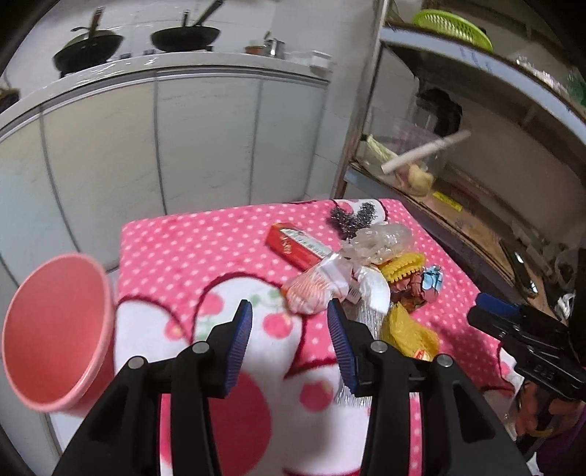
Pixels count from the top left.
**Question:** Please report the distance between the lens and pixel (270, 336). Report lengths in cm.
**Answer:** 20.2 centimeters

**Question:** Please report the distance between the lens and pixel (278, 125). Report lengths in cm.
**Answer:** 86.3 centimeters

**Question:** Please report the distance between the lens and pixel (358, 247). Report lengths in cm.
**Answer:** 21.0 centimeters

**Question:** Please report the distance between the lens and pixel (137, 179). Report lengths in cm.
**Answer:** 61.0 centimeters

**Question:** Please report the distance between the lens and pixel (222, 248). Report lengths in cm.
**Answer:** 27.6 centimeters

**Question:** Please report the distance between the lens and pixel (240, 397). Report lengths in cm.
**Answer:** 15.2 centimeters

